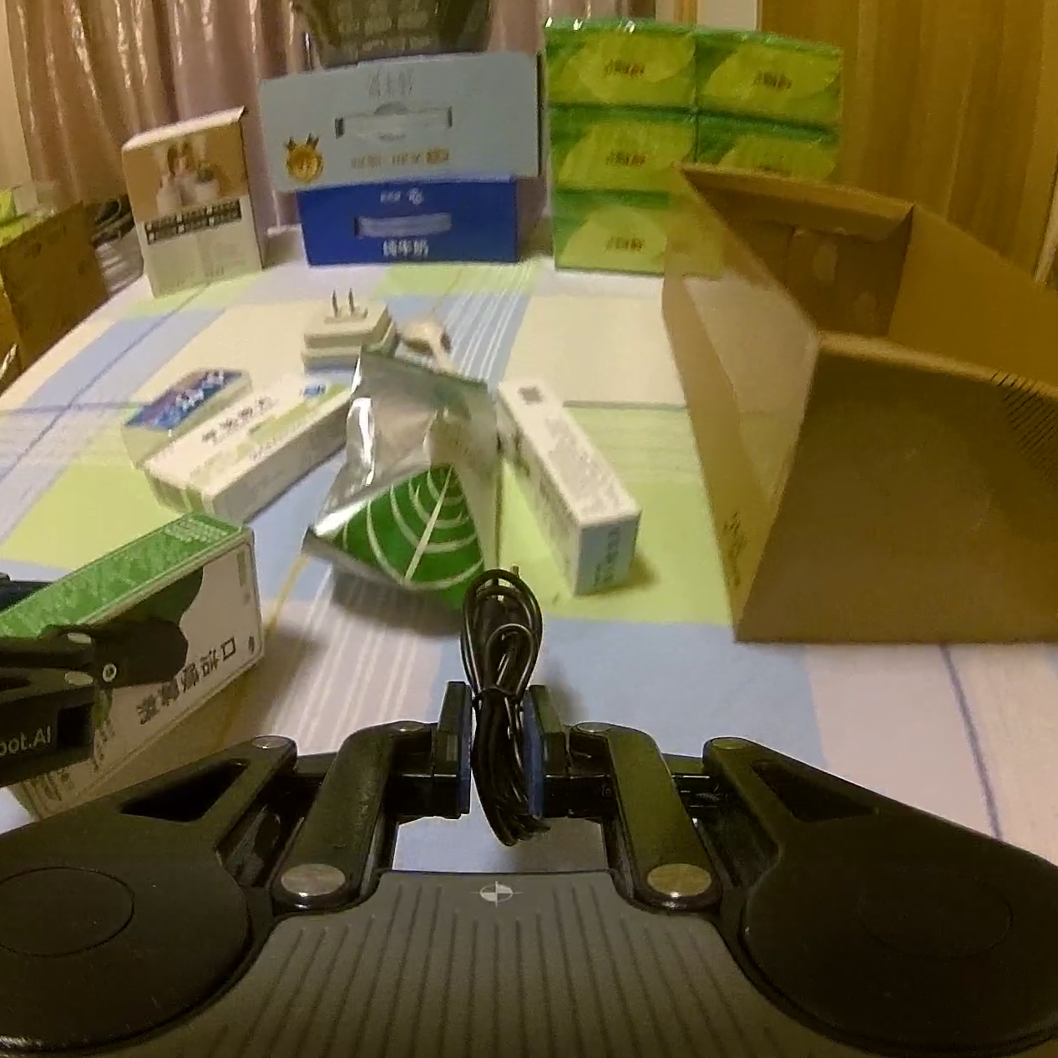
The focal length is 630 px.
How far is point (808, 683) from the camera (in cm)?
22.0
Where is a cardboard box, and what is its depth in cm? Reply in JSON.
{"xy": [930, 457], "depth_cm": 16.5}
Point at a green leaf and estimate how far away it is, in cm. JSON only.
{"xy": [415, 532], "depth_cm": 24.5}
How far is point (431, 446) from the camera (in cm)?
26.5
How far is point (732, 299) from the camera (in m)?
0.238
